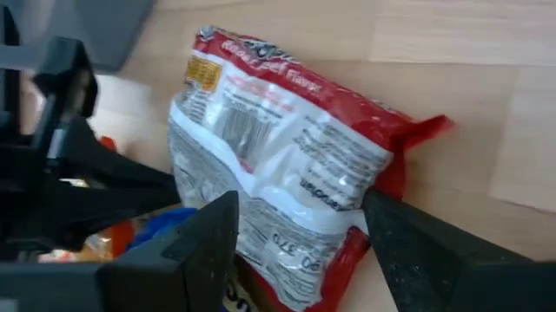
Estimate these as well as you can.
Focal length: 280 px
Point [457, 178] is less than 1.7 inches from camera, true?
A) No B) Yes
A
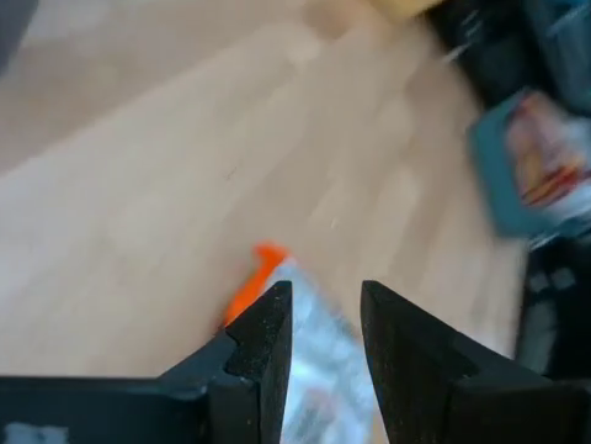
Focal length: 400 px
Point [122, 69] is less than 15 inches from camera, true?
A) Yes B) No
A
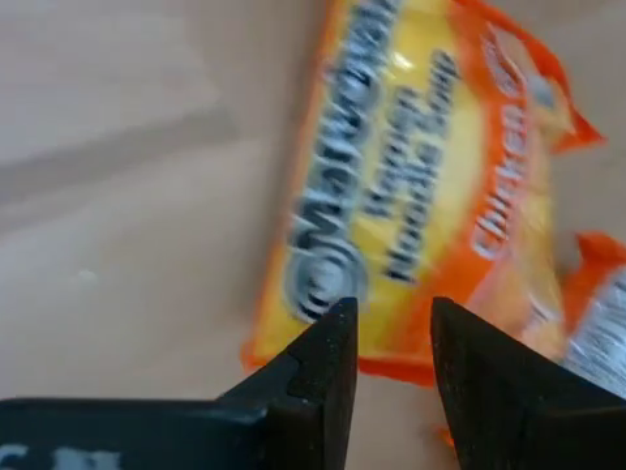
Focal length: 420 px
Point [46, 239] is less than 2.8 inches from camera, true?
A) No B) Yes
A
